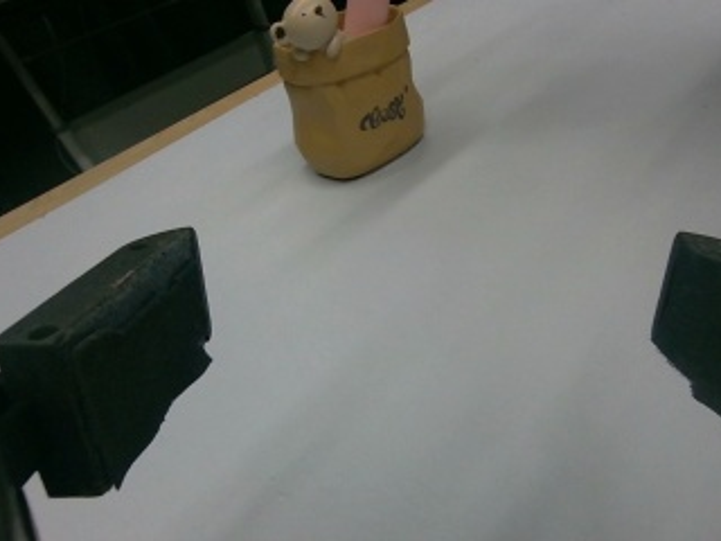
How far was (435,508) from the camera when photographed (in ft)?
0.481

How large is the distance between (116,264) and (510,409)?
131 mm

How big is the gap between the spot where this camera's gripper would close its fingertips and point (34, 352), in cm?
7.5

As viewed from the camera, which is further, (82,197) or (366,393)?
(82,197)

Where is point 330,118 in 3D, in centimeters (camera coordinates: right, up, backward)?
(-1.7, 8.6, -27.7)

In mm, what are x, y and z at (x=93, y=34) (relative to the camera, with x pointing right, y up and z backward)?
(-814, 721, -1552)

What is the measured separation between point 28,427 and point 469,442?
0.127m

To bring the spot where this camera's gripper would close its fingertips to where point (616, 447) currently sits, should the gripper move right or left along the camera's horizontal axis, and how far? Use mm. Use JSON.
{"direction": "right", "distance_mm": 60}

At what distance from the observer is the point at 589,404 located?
0.157m

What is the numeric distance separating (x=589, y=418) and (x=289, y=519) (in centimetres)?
10.2

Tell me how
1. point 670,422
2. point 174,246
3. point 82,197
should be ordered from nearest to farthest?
point 174,246
point 670,422
point 82,197

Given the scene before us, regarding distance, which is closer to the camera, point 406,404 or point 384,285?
point 406,404

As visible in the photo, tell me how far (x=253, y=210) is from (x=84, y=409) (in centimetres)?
24.9

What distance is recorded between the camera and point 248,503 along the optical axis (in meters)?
0.164

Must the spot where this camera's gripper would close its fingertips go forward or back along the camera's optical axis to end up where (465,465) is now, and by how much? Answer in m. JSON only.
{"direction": "forward", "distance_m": 0.043}

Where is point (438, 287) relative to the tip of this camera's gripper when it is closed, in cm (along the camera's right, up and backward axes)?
(1.7, -0.5, -10.6)

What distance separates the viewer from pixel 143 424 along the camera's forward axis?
7.7cm

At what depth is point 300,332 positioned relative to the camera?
218 mm

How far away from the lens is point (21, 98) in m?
1.380

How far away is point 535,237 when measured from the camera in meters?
0.224

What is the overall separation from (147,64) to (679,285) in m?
1.885

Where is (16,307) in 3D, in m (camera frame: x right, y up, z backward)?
(-0.194, -0.021, -0.291)

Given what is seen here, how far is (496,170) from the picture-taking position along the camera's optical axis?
27.3cm

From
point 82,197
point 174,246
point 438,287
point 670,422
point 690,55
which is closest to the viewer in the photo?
point 174,246

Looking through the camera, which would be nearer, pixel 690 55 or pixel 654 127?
pixel 654 127

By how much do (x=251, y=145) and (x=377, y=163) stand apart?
0.433 ft

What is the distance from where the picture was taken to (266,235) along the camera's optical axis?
28.2 centimetres
